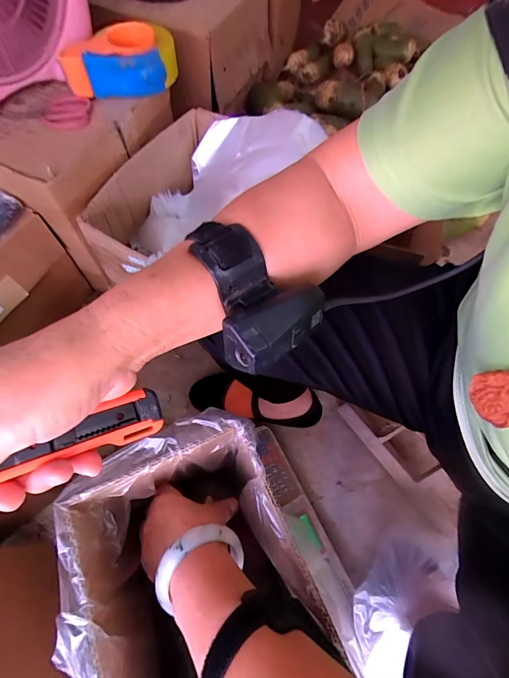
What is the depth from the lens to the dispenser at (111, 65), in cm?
56.9
